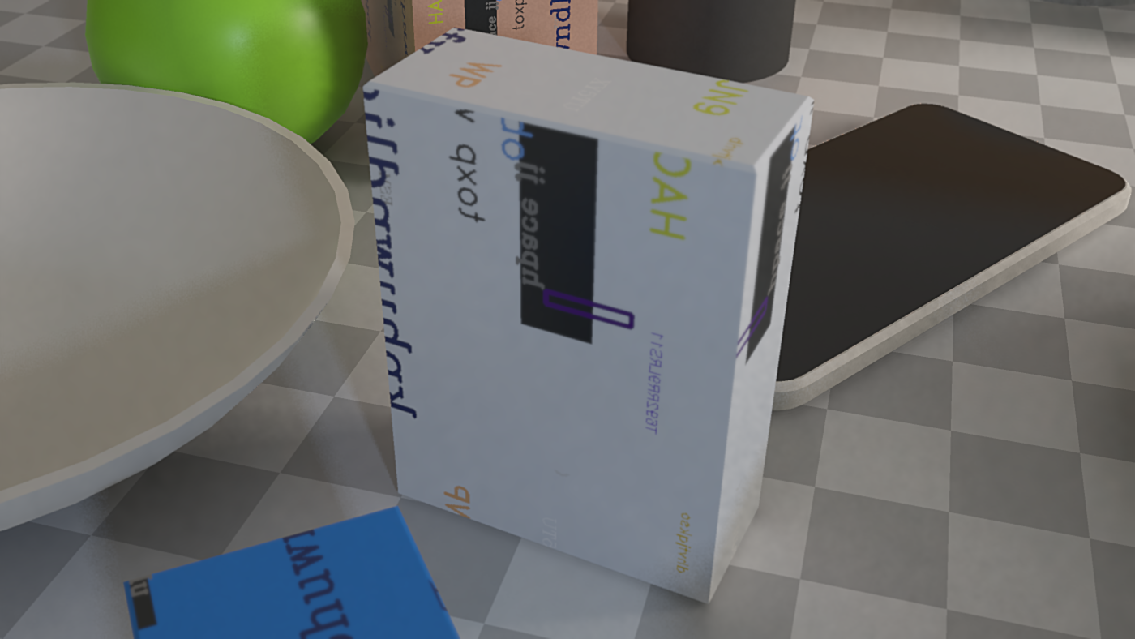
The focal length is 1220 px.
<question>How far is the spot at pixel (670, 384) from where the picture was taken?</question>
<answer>202 mm</answer>
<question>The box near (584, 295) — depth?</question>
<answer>200 mm</answer>
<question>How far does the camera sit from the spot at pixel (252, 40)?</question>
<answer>324 mm</answer>
